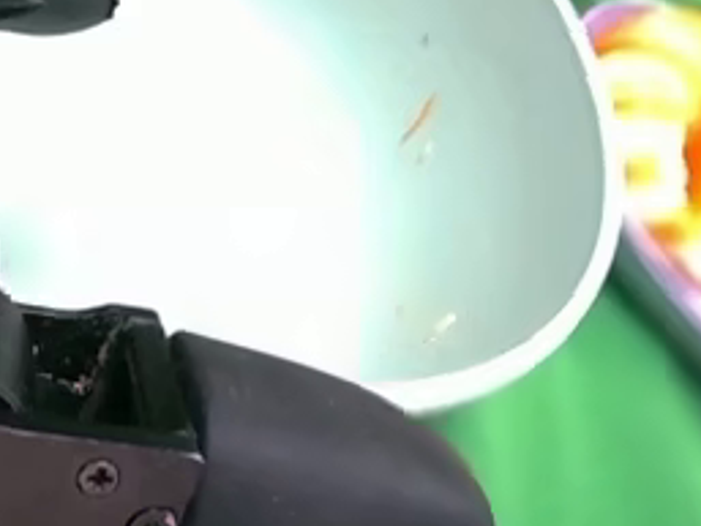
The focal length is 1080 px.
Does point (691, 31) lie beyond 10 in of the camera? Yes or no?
yes
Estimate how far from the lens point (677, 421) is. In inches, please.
roughly 14.3 in
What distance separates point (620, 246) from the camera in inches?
roughly 14.6 in
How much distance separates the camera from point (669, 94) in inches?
roughly 15.0 in
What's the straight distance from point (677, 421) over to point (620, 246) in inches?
roughly 2.3 in
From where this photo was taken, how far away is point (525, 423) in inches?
roughly 12.7 in
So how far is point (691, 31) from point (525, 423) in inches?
roughly 6.8 in
